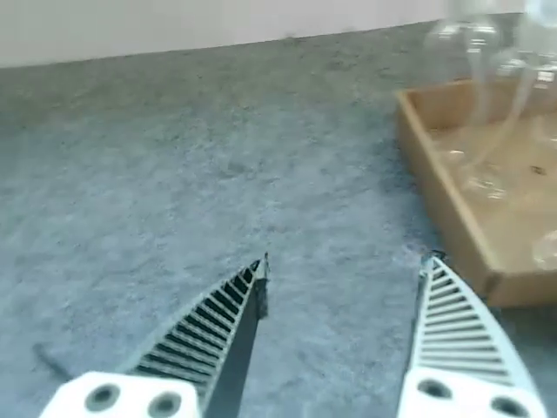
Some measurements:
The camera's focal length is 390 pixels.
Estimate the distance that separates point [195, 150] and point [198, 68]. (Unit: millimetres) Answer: 129
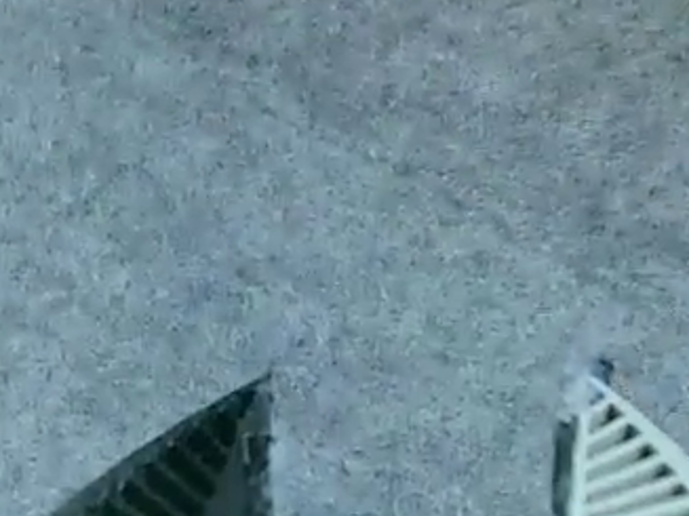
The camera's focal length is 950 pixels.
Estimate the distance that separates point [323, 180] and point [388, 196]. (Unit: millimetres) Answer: 20
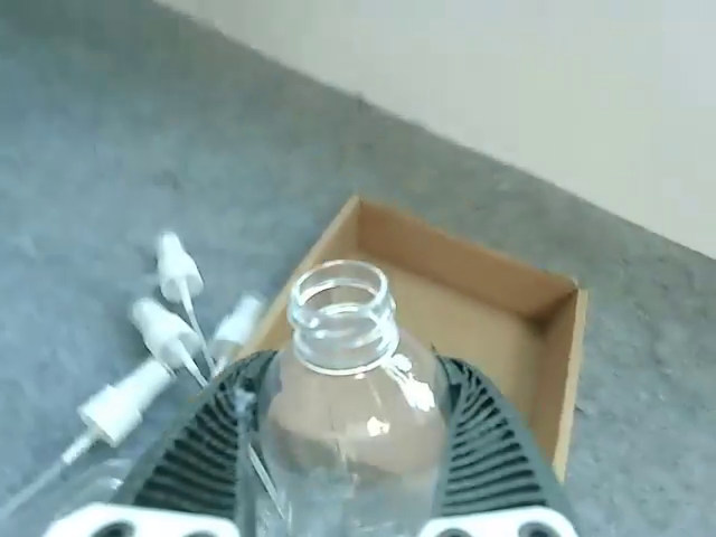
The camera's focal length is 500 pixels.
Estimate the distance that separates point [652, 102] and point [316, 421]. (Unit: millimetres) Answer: 376
